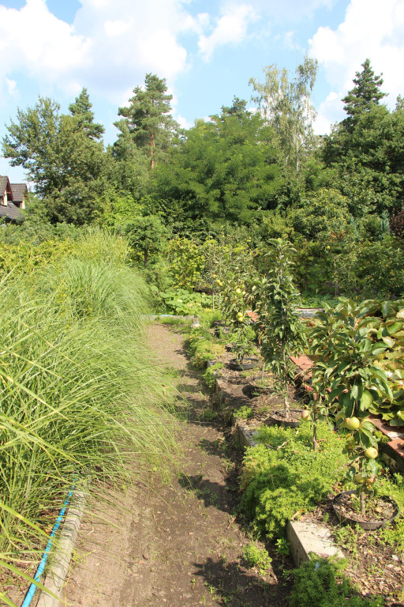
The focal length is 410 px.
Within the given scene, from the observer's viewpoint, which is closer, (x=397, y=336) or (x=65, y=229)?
(x=397, y=336)

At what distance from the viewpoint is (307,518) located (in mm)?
2348

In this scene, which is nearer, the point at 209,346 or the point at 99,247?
the point at 209,346

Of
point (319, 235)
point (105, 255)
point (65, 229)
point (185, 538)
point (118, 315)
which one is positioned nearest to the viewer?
point (185, 538)

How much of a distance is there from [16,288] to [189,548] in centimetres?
222

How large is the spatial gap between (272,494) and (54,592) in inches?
48.9

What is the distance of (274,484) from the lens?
252 centimetres

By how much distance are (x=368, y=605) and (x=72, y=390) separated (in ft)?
5.68

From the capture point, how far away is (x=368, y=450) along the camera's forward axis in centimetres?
206

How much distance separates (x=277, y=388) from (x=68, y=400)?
1.89 m

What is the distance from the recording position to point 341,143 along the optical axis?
22.4 m

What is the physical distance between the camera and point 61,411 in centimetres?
220

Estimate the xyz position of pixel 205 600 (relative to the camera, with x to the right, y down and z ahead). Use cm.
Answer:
(2, 154, 213)

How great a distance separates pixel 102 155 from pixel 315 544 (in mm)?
24832

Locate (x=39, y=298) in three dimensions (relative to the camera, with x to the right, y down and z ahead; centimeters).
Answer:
(-129, -4, 325)

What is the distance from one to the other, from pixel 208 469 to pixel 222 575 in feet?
3.52

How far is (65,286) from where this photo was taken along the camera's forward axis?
14.7 feet

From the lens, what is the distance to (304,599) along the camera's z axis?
1.88m

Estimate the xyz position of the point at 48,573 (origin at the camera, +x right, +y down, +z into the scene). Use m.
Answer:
(-0.70, 1.22, 1.85)

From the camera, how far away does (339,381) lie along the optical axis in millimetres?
2088

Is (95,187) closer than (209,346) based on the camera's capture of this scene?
No

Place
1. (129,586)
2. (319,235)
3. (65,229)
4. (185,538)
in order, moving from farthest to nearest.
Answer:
(65,229), (319,235), (185,538), (129,586)

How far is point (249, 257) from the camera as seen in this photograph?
238 inches
